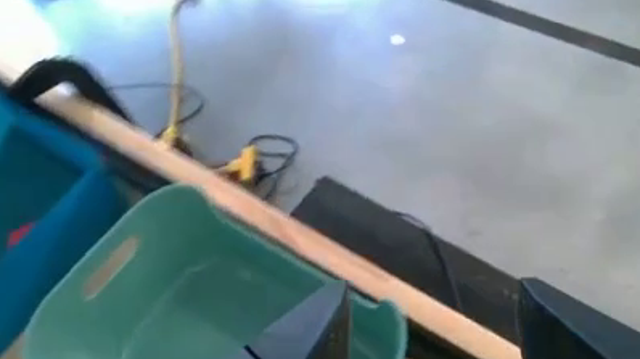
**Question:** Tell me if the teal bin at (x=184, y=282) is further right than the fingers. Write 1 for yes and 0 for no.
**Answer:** 0

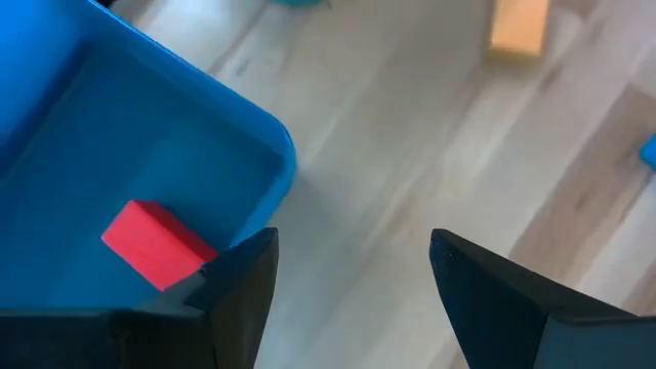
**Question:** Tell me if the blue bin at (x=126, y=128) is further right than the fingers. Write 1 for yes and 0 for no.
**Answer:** 0

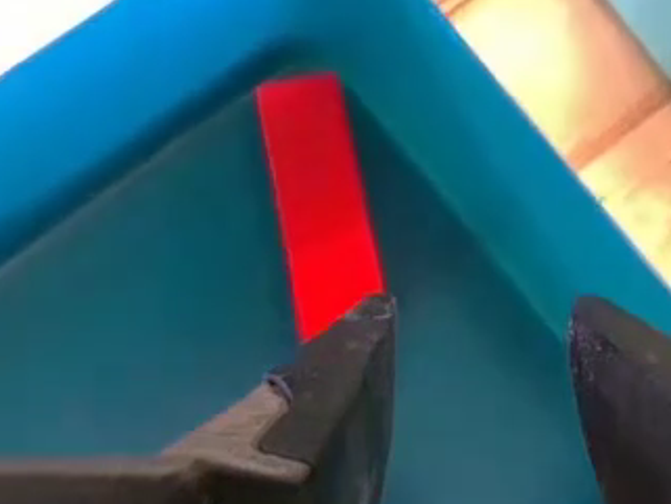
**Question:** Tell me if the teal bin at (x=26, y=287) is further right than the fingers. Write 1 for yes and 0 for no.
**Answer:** 0

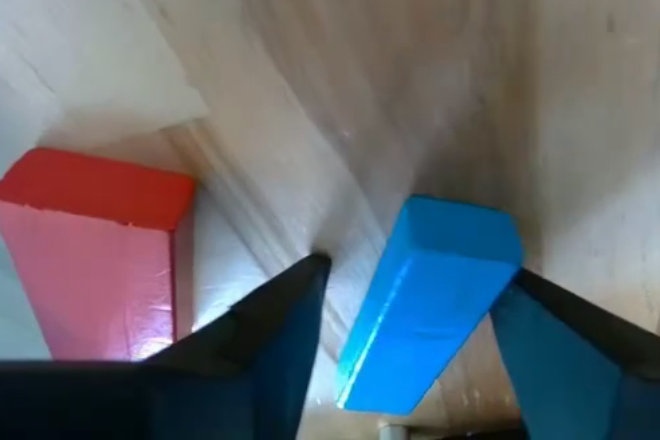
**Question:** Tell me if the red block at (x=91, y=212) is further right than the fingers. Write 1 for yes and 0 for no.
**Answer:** 0

